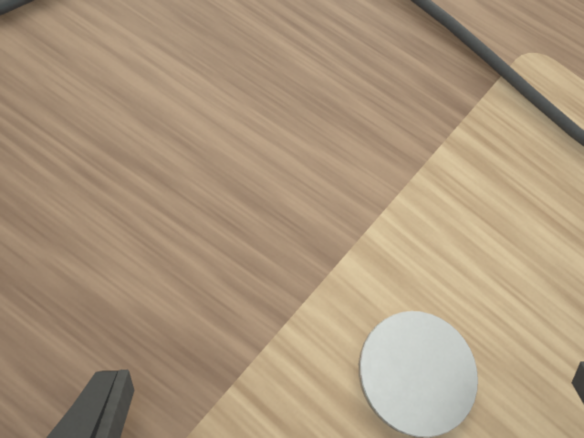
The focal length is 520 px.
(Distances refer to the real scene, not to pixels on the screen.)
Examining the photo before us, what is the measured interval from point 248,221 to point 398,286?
1.40 inches

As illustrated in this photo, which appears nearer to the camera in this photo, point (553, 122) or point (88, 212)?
point (88, 212)

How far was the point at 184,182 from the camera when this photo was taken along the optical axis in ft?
0.379

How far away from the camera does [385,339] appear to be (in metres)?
0.106

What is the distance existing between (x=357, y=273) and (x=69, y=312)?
0.195 ft

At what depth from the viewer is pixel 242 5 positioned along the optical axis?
136mm

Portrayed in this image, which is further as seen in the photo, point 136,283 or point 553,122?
point 553,122

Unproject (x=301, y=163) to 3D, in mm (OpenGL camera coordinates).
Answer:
(2, 13, -121)

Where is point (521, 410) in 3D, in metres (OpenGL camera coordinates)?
(0.047, -0.039, -0.106)

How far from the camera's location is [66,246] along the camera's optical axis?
107 mm

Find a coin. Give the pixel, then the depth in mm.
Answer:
(418, 374), 104 mm

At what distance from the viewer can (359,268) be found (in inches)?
4.44

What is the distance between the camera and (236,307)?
0.107 metres

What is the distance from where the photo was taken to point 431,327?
0.354ft

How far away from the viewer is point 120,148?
0.117 m

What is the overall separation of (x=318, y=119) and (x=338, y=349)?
0.055 meters

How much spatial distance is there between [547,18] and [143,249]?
0.422ft
